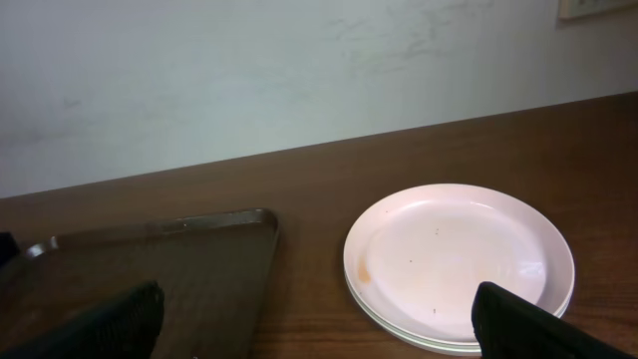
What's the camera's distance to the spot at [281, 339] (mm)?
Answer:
279
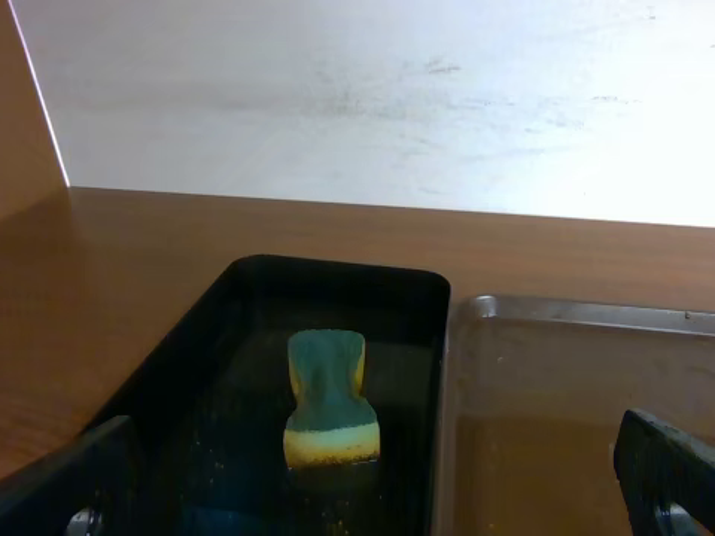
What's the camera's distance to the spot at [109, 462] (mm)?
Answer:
87
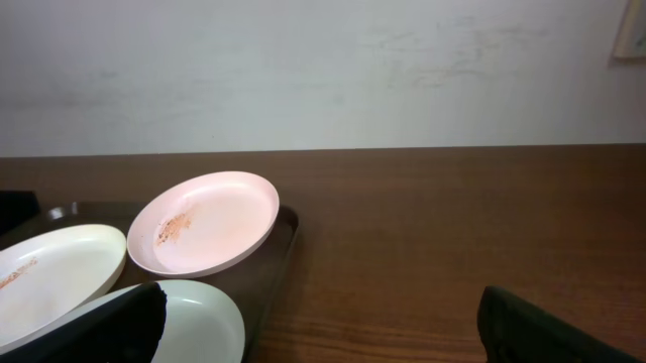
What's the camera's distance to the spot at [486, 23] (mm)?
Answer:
489
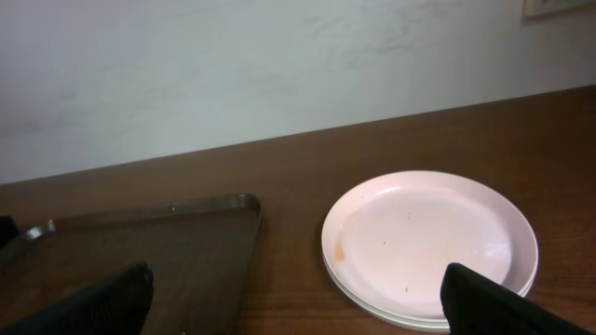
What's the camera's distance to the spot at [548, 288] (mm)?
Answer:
246
